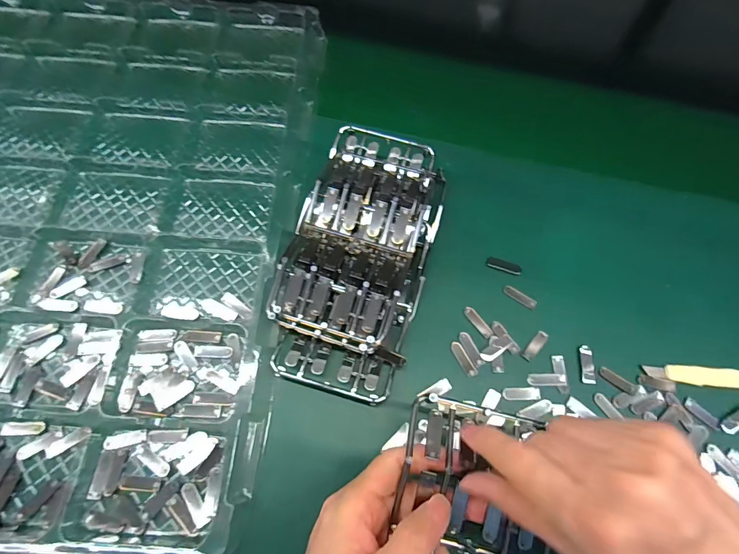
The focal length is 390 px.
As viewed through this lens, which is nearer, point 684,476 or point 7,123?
point 684,476

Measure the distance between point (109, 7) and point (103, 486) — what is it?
1.583 feet

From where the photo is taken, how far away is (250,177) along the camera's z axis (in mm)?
359

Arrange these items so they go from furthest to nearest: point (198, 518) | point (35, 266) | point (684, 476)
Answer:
point (35, 266)
point (198, 518)
point (684, 476)

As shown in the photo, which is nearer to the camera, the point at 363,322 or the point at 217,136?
the point at 363,322

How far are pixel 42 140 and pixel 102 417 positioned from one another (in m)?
0.276

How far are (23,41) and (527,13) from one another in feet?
3.962

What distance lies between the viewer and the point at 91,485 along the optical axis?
0.848 ft

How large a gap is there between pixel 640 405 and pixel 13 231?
51.8 centimetres

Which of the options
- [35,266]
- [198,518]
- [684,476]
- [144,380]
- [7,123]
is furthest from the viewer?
[7,123]

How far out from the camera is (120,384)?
285mm

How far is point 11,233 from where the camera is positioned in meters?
0.330

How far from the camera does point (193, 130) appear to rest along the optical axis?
0.376 metres

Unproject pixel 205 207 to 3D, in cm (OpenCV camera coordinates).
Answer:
(-14.4, -6.1, 34.5)

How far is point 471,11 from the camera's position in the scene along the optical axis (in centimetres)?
128.2

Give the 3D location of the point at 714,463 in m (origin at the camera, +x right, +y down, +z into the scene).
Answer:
(0.243, 0.131, 0.276)

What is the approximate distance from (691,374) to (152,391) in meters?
0.400

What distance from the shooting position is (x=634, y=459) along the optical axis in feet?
0.512

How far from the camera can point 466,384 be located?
29.3 cm

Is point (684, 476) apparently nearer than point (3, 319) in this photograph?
Yes

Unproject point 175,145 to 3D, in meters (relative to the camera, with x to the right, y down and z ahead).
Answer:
(-0.182, -0.124, 0.369)

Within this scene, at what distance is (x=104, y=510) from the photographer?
25.5cm

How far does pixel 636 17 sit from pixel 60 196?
4.290 ft
